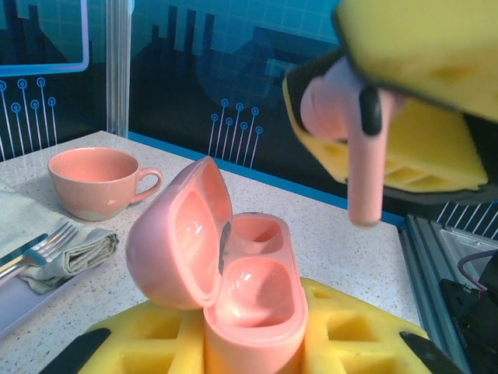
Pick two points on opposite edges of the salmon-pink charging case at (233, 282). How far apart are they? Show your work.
True size ≈ 4.2 cm
Edge pixels: (162, 192), (296, 360)
Size in the image = √((296 - 162)² + (360 - 192)²) = 215 px
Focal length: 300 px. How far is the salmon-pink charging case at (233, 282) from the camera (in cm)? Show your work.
Distance from the camera = focal length × true size / size in the image = 300 × 4.2 / 215 = 5.9 cm
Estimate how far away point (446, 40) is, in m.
0.042
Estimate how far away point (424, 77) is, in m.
0.045
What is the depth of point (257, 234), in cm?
9.8
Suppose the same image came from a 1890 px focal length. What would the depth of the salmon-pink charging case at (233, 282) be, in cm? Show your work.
Distance from the camera = focal length × true size / size in the image = 1890 × 4.2 / 215 = 36.9 cm
